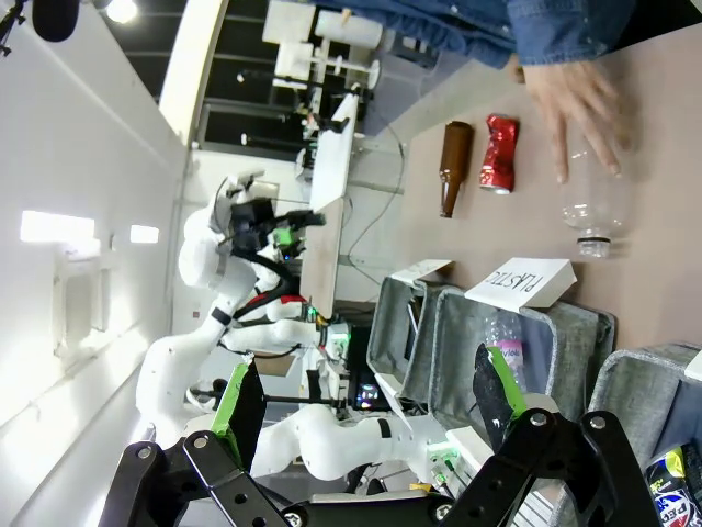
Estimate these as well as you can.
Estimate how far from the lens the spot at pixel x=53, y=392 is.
Approx. 201.1 cm.
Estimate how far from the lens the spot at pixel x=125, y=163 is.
Approx. 321.6 cm.
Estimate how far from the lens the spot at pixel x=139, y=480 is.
Approx. 8.8 cm.
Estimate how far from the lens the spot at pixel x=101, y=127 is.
Approx. 253.9 cm.
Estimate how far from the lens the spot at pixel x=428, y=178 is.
Approx. 95.3 cm.
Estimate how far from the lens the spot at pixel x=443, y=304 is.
Approx. 62.6 cm.
